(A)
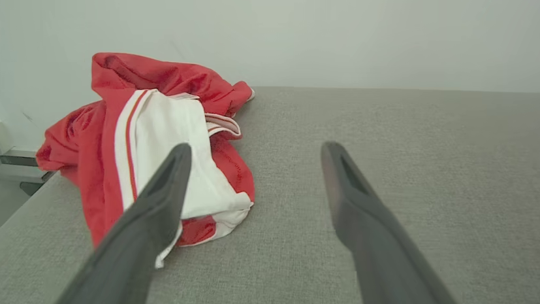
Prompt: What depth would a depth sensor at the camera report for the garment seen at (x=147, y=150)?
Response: ~24.4 cm

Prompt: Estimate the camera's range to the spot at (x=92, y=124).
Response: ~26.6 cm

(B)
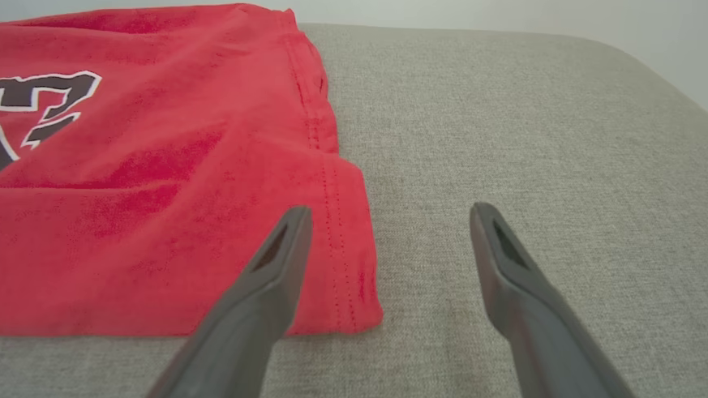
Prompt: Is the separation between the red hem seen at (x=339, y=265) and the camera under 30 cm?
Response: Yes

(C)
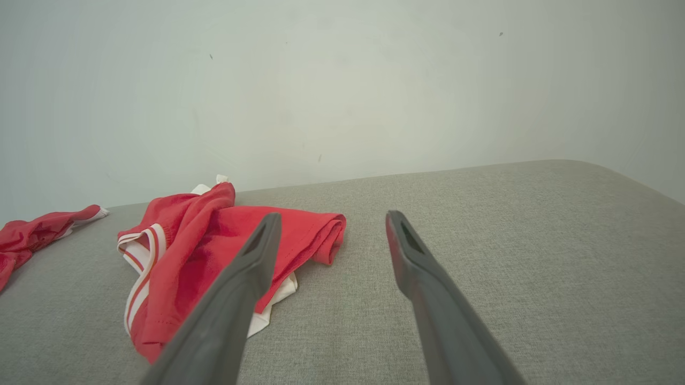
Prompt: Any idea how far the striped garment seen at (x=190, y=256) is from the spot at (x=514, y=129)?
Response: ~63.2 cm

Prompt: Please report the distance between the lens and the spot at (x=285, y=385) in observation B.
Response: ~13.3 cm

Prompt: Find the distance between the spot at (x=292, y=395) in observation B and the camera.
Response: ~13.1 cm

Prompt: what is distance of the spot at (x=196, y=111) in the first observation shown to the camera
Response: ~29.9 cm

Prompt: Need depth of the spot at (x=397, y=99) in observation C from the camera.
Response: ~54.4 cm

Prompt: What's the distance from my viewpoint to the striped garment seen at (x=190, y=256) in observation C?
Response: ~24.3 cm

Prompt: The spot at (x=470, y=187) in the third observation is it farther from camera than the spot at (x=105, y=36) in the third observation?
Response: No

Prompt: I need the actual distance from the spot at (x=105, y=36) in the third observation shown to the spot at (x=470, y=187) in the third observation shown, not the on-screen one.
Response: ~79.6 cm

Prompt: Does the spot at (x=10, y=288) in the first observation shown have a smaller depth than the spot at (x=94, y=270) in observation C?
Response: Yes

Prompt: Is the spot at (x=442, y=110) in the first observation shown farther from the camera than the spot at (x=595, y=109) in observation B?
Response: Yes

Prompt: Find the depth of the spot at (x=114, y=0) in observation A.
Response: ~61.6 cm

